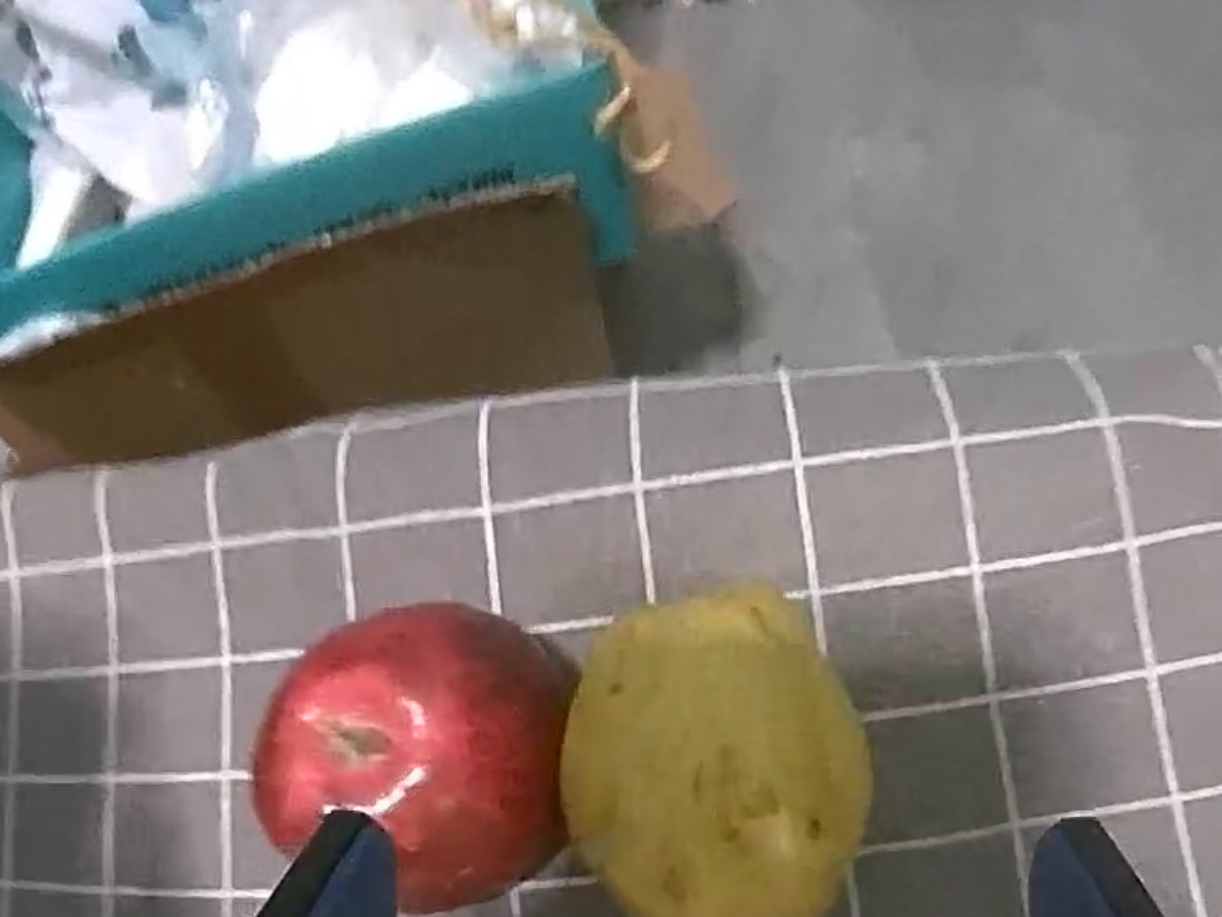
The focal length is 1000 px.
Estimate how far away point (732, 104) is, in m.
0.888
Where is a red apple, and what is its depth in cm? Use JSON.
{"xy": [430, 716], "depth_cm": 18.8}
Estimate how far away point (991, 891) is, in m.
0.217
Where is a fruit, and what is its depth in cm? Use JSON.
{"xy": [717, 774], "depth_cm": 17.7}
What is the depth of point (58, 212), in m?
0.419
